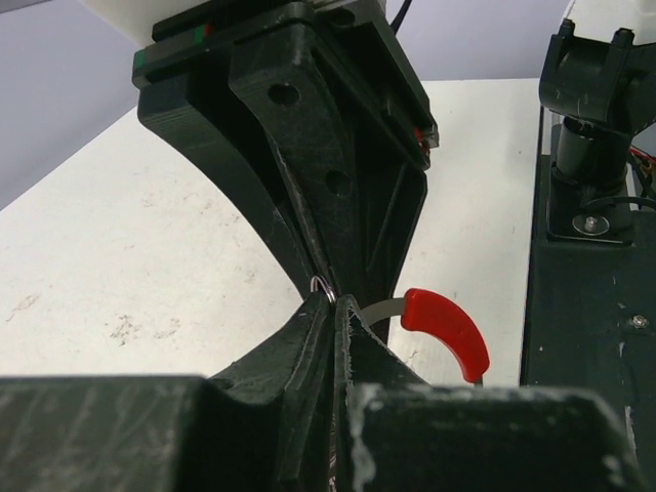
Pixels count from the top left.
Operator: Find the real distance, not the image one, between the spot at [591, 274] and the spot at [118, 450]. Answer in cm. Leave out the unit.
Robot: 40.5
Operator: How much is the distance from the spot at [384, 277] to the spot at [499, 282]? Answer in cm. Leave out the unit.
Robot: 24.2
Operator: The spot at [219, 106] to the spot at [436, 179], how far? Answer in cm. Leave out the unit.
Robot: 40.2
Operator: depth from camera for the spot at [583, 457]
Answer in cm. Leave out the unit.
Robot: 2.8
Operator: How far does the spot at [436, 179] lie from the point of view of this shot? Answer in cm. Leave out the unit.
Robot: 49.8
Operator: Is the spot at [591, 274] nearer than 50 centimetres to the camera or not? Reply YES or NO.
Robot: YES
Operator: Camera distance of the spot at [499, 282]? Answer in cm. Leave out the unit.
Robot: 37.5
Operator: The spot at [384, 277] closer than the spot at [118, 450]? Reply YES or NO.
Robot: NO
